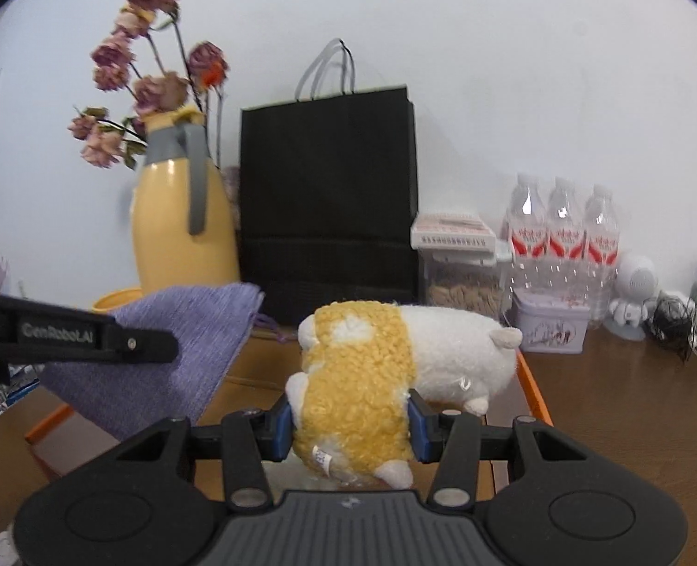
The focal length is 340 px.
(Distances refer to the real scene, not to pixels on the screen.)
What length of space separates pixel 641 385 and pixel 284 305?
0.505m

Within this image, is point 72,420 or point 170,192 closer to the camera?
point 72,420

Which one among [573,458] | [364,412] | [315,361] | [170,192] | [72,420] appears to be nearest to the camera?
[573,458]

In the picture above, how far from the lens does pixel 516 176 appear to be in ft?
1.542

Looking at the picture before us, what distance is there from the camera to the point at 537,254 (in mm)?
442

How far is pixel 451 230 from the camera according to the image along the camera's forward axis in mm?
383

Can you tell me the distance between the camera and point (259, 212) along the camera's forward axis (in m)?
0.487

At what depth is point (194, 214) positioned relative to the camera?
0.344 meters

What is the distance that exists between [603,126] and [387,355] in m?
0.551

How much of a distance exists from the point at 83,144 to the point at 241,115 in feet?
2.095

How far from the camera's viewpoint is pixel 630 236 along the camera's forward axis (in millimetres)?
429

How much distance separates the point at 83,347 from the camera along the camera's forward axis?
0.088 metres

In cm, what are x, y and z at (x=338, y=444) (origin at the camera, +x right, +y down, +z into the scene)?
(-0.3, 5.4, 10.7)

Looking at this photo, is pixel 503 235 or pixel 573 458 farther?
pixel 503 235

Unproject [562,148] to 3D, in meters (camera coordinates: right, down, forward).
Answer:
(0.329, -0.218, 0.433)

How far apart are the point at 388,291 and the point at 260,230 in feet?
0.673

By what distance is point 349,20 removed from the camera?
1.510 ft

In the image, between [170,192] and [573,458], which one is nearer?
[573,458]

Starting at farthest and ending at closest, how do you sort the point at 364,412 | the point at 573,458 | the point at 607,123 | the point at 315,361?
the point at 607,123, the point at 315,361, the point at 364,412, the point at 573,458

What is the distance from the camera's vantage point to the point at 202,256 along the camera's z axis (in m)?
0.380

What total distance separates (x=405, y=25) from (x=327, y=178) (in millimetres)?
307

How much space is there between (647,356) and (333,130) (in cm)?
54.5

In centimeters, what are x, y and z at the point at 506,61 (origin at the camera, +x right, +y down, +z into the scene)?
(24.3, -35.4, 41.8)
